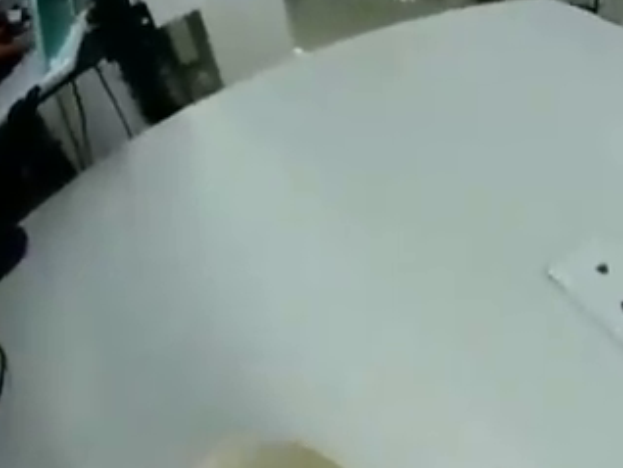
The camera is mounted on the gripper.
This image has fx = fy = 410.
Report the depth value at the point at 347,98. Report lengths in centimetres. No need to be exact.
Around 44 cm.

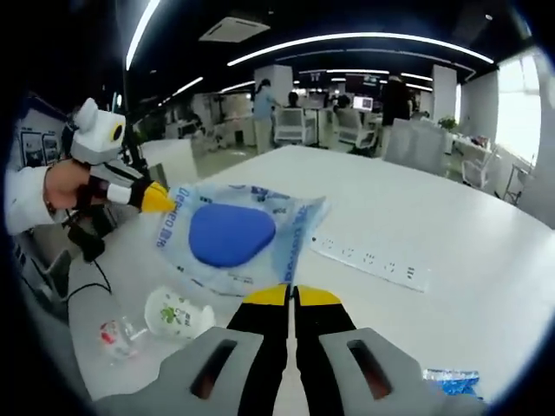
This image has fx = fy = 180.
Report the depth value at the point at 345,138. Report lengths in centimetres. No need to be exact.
Around 256 cm.

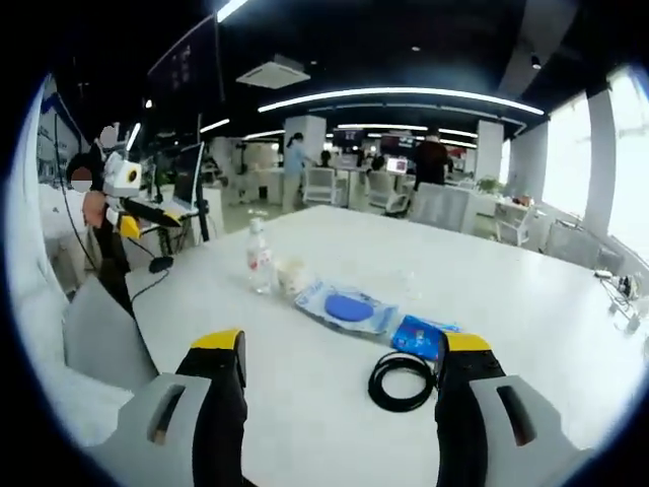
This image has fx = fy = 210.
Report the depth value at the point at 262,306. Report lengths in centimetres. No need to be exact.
Around 45 cm.

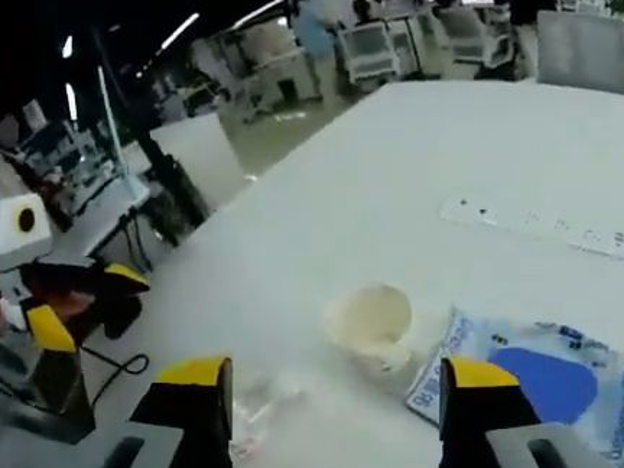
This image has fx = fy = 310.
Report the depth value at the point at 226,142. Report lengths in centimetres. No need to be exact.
Around 199 cm.

